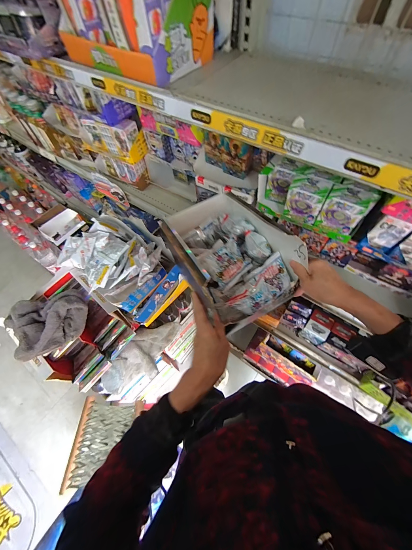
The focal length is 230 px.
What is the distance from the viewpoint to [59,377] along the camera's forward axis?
0.564 m

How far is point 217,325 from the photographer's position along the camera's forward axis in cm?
35.8

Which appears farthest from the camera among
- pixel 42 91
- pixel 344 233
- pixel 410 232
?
pixel 42 91

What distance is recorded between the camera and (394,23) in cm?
44.1

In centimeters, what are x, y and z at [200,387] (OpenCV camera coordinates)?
(-0.8, 16.1, 32.2)

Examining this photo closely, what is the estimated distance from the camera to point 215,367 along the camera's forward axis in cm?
33.3

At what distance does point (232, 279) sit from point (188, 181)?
1.927ft

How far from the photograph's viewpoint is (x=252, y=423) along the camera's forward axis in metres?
0.262

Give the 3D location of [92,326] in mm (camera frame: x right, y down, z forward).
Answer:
(-365, 165, 725)

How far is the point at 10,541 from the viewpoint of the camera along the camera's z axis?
38.90 inches

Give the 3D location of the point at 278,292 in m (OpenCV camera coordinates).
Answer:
(0.129, 0.030, 0.398)

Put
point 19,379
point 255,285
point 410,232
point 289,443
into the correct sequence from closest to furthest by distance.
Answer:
point 289,443 → point 255,285 → point 410,232 → point 19,379

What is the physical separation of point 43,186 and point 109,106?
3.385 feet

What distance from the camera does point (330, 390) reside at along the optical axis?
3.096 feet

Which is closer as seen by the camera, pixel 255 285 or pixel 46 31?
pixel 255 285

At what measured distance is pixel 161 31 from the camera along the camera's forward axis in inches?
15.77

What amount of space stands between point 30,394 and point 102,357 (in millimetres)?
1117

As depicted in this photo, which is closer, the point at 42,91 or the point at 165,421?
the point at 165,421

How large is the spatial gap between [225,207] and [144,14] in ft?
1.152

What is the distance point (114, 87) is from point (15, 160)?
4.422 ft

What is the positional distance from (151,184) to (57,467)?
4.737 ft

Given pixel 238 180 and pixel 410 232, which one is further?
pixel 238 180

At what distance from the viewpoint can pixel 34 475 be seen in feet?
3.585
